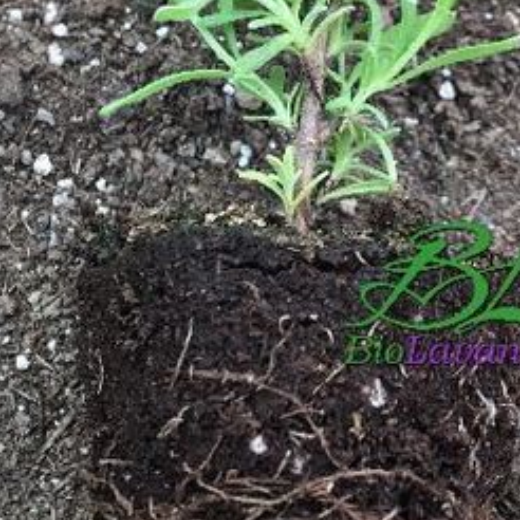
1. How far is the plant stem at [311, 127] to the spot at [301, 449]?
7.0cm
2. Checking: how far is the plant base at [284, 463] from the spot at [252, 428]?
0.9cm
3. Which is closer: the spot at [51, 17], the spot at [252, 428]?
The spot at [252, 428]
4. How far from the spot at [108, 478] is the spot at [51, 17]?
13.4cm
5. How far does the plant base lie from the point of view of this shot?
41.4cm
